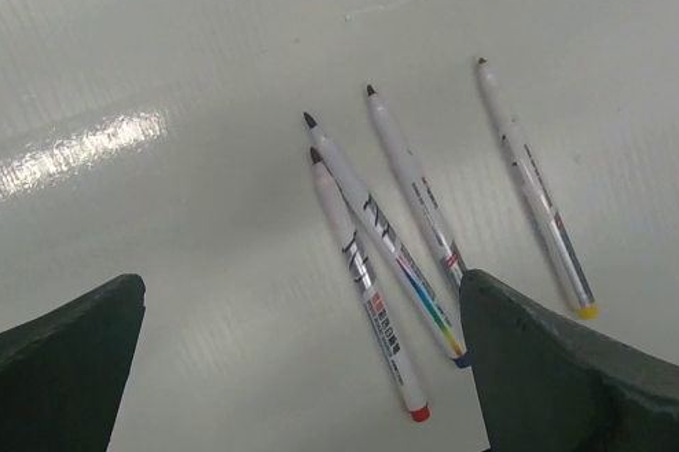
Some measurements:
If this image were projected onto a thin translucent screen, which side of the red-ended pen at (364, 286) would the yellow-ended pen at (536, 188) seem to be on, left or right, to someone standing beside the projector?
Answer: Right
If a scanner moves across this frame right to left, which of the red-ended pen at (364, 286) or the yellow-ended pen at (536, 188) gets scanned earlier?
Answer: The yellow-ended pen
